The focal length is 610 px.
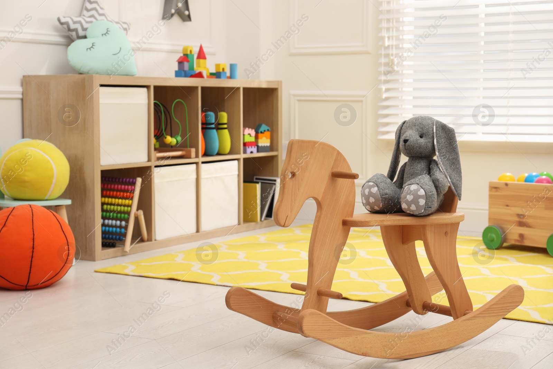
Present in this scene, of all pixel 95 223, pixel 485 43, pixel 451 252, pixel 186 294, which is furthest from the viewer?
pixel 485 43

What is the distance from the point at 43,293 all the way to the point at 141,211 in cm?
77

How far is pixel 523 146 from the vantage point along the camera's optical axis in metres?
3.48

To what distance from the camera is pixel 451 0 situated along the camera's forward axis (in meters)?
3.64

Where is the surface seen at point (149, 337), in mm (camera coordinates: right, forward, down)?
(-375, 1801, 452)

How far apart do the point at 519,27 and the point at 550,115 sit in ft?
1.74

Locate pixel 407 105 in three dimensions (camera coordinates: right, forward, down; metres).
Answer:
(0.82, 3.81, -0.49)

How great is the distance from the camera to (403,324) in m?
1.93

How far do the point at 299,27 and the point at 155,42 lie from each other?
998 millimetres

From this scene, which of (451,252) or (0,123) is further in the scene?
(0,123)

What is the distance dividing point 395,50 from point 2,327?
280 cm

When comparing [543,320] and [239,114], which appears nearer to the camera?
[543,320]

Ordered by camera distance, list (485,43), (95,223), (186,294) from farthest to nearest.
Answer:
(485,43), (95,223), (186,294)

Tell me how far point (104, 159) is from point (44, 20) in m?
0.78

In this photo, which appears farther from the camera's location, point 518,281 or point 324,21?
point 324,21

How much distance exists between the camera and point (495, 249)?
313cm

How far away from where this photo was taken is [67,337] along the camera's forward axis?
1811mm

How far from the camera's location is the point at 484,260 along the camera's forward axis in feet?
9.41

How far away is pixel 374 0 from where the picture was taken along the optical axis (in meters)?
3.86

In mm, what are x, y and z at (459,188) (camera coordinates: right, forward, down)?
(520, 1733, 11)

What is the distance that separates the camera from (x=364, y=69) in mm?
3932

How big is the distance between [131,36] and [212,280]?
1.71 m

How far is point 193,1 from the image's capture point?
12.9 ft
